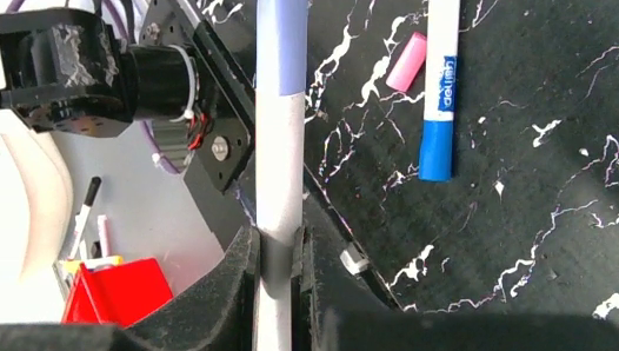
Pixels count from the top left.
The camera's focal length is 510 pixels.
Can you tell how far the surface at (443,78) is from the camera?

~25.2 cm

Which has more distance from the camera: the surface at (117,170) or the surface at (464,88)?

the surface at (117,170)

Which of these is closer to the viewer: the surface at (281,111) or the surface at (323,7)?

the surface at (281,111)

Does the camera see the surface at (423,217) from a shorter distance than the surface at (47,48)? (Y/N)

Y

